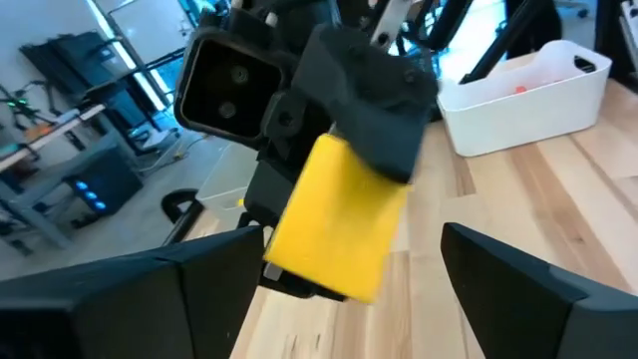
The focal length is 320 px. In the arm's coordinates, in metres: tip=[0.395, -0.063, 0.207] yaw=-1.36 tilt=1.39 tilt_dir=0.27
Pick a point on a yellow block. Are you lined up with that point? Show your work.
Yellow block: pixel (339, 214)
Spot straight below the gripper: (352, 239)
Gap right in the picture ≈ 0.000 m
Gap up in the picture ≈ 0.000 m
Picture right, in the arm's axes = (cos(yaw), sin(yaw)) = (cos(-1.36), sin(-1.36)) = (0.209, -0.978)
Picture up, in the arm's axes = (-sin(yaw), cos(yaw)) = (0.978, 0.209)
Move = gap right × picture right + gap up × picture up = 0.000 × (0.209, -0.978) + 0.000 × (0.978, 0.209) = (0.000, 0.000) m
Goal = tip + move = (0.395, -0.063) + (0.000, 0.000) = (0.395, -0.063) m
Length of the move = √(0.000² + 0.000²) = 0.000 m
Lined up (within 0.02 m)? 0.000 < 0.02, so yes
